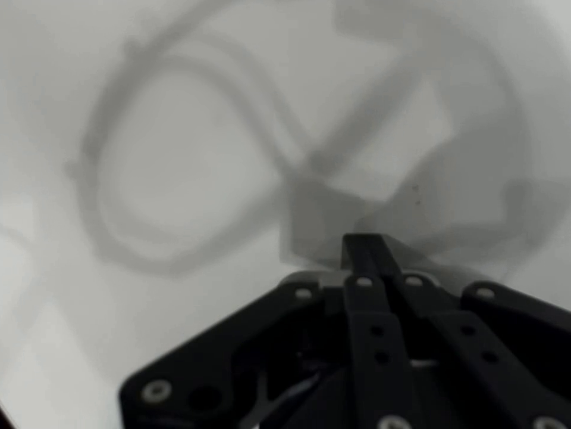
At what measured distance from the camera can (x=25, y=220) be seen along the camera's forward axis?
0.628ft

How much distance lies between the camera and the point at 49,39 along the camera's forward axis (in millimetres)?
170

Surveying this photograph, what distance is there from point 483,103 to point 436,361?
0.320 feet

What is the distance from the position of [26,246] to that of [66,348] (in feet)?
0.17

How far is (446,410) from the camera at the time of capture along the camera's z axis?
8.3cm

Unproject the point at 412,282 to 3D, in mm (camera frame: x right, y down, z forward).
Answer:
(37, 20, 128)

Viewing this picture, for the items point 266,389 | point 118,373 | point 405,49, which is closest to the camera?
point 266,389

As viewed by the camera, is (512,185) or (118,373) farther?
(118,373)

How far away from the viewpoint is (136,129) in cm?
17.4

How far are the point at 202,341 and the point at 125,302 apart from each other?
10.8 cm

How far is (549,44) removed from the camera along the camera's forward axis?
14.8 centimetres

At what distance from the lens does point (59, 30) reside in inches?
6.62

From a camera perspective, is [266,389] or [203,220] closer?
[266,389]

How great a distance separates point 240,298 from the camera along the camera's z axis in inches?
7.33

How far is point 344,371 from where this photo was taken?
9.1cm

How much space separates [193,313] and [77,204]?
0.07 metres

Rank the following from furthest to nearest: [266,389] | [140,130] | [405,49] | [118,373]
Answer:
[118,373] → [140,130] → [405,49] → [266,389]

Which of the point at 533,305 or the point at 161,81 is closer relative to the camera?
the point at 533,305

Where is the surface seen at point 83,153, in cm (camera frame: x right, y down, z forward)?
(-8.3, -2.5, 17.9)

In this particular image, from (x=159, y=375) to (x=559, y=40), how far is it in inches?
6.31

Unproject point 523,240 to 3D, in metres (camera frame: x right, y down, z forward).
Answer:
(0.089, 0.010, 0.164)

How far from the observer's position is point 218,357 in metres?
0.10

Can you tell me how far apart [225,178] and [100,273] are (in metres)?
0.07
